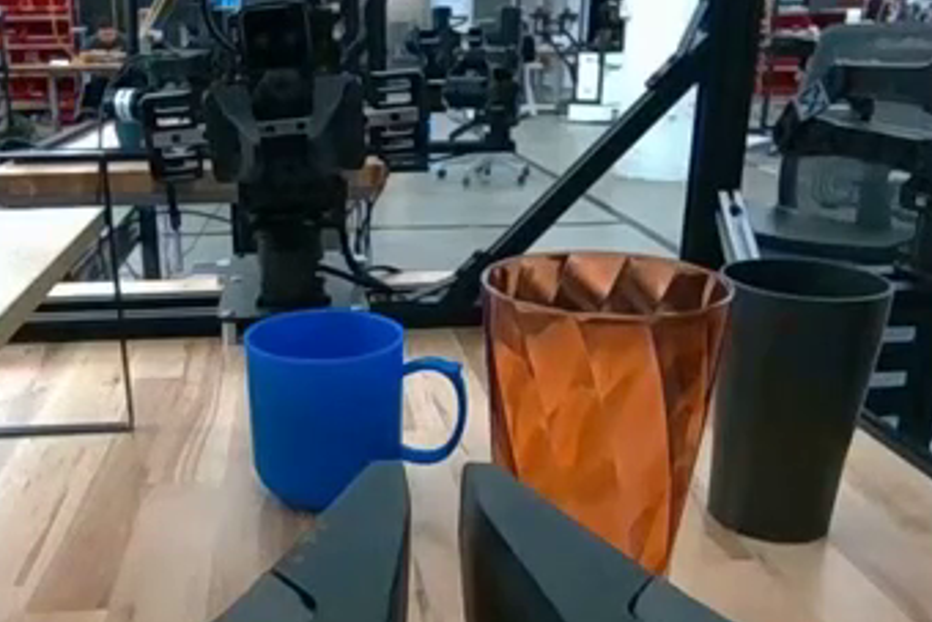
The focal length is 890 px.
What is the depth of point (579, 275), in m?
0.381
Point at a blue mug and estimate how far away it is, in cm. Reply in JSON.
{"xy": [333, 371], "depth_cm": 45.6}
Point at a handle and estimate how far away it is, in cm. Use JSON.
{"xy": [448, 368], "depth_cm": 48.7}
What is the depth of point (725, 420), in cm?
46.9
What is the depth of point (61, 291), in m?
0.852
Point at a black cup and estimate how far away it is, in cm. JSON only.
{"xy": [807, 305], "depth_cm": 42.8}
